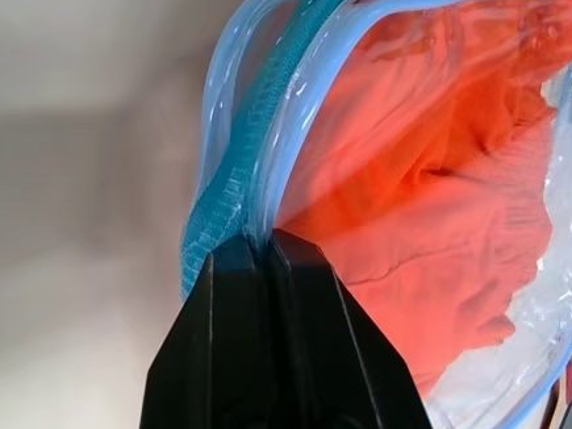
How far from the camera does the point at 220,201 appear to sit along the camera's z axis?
0.319ft

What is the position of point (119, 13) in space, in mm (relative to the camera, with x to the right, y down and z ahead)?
(-42, -51, 127)

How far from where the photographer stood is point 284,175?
0.096 meters

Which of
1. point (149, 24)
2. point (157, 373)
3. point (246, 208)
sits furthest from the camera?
point (149, 24)

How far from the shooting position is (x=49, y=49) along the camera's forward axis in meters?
0.115

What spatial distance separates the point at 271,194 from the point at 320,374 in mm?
39

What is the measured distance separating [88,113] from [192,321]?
79 millimetres

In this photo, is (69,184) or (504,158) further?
(504,158)

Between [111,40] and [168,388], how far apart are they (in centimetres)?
9.7

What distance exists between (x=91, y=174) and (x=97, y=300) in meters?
0.034

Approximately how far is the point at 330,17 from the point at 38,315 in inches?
3.84

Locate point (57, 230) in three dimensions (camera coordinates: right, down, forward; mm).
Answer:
(-57, 4, 125)

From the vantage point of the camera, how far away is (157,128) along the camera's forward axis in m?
0.142

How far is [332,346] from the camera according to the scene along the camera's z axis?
0.067 metres

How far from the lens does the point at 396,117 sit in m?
0.143

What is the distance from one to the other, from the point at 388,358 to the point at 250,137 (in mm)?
48

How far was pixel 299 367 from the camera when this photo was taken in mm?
64

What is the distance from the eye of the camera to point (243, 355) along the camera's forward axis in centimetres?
6.4

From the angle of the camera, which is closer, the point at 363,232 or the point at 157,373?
the point at 157,373

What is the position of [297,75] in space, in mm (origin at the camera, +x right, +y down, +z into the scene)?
(2, -26, 98)

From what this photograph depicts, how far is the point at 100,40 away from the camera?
0.125m

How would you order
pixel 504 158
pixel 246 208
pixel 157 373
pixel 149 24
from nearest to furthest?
pixel 157 373 → pixel 246 208 → pixel 149 24 → pixel 504 158

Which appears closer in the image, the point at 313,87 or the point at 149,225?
the point at 313,87
